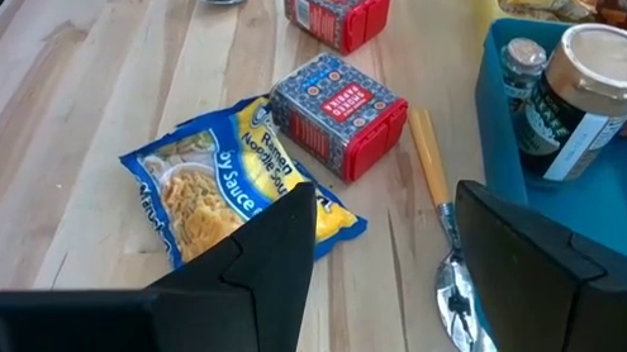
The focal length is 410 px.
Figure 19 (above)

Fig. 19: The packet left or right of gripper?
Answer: Left.
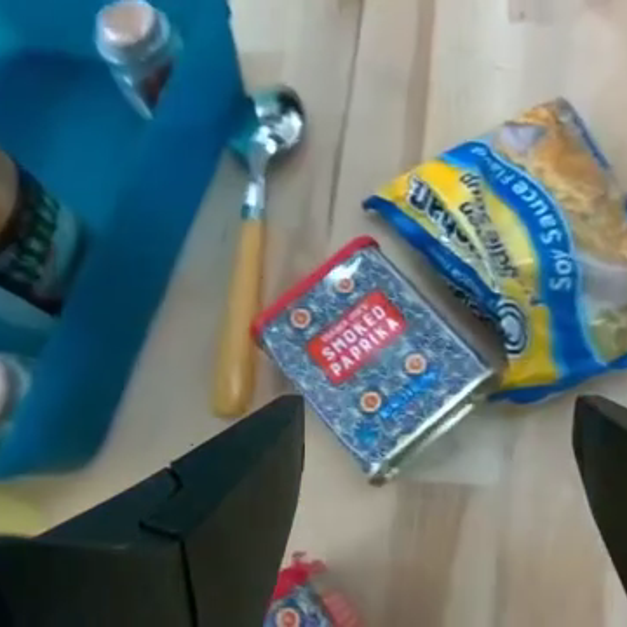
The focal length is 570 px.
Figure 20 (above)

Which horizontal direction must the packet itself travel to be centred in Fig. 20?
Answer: Left.
